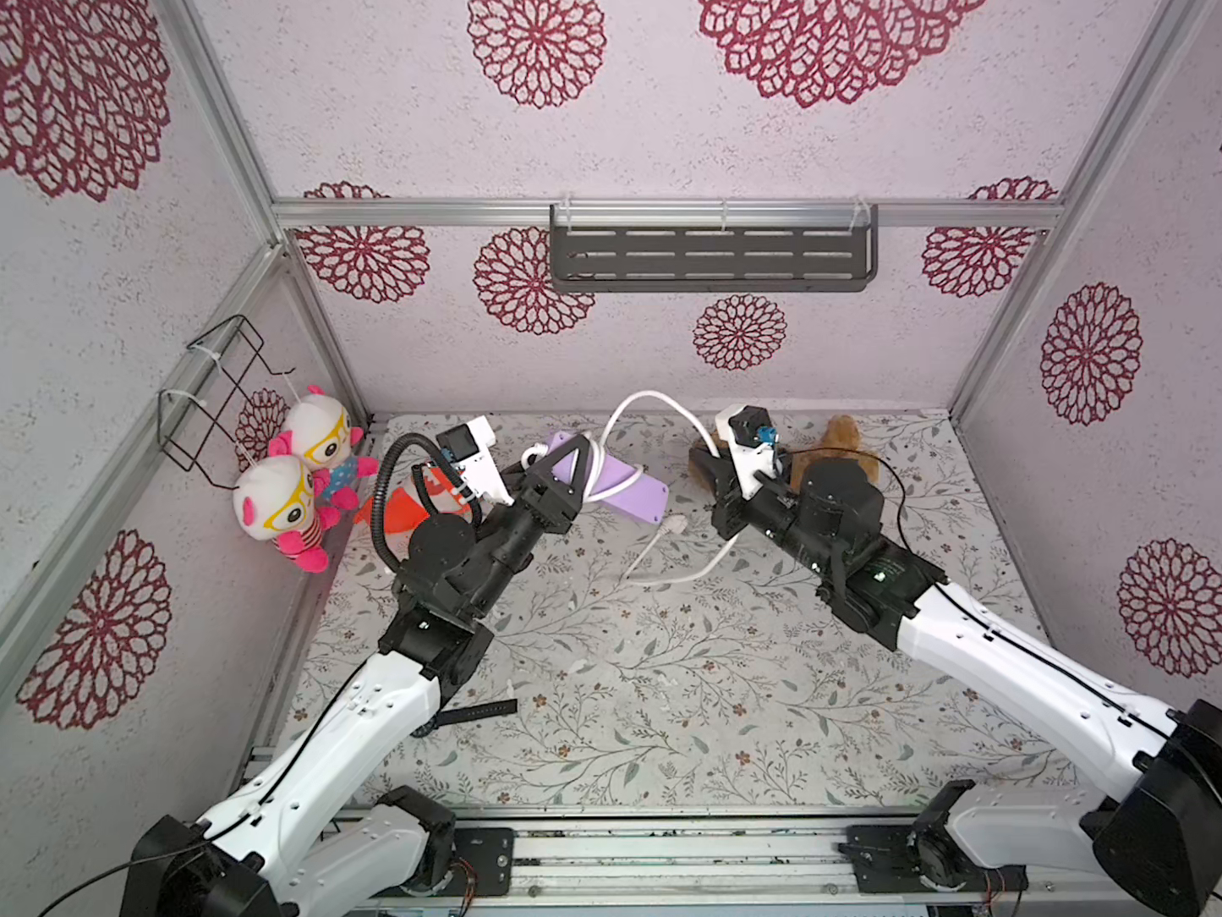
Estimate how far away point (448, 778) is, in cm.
82.0
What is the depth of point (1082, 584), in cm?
95.0
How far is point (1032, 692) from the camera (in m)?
0.46
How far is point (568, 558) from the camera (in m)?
1.04
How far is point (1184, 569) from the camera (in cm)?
78.0
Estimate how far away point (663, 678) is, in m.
0.90
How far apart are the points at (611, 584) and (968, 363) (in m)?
0.80
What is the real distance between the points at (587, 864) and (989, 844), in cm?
44.5
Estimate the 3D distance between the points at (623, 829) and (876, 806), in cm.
32.4
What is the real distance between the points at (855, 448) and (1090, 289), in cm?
40.4
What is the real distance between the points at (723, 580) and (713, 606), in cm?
5.1
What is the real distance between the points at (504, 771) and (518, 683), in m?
0.12
